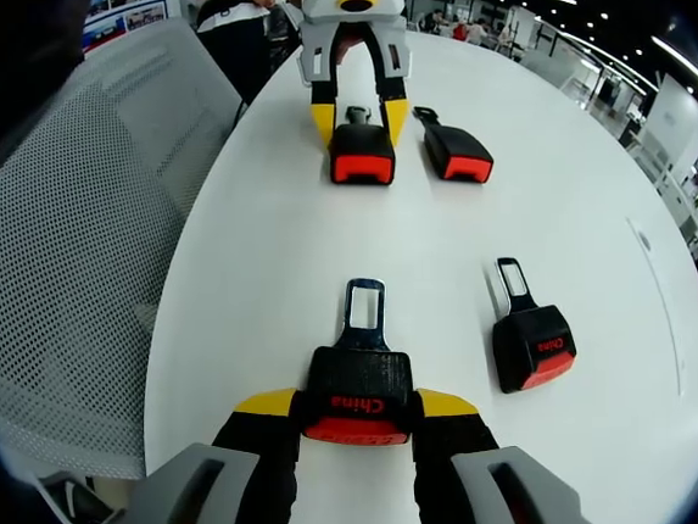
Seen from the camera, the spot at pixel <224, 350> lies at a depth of 13.5 cm.
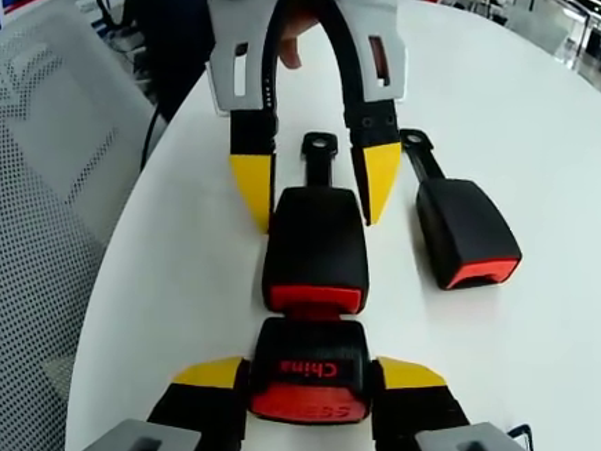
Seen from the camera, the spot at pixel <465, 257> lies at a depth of 13.5 cm.
